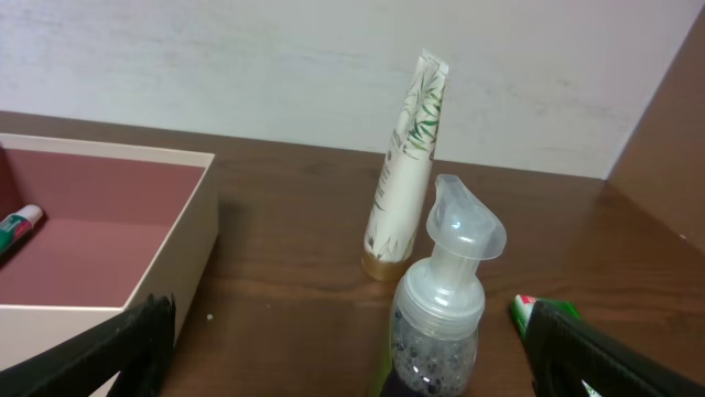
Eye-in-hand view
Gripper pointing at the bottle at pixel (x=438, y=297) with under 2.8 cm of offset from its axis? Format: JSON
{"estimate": false}

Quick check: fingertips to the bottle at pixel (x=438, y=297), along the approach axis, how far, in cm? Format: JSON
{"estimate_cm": 6.0}

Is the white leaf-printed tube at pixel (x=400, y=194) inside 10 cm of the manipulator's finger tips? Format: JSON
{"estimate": false}

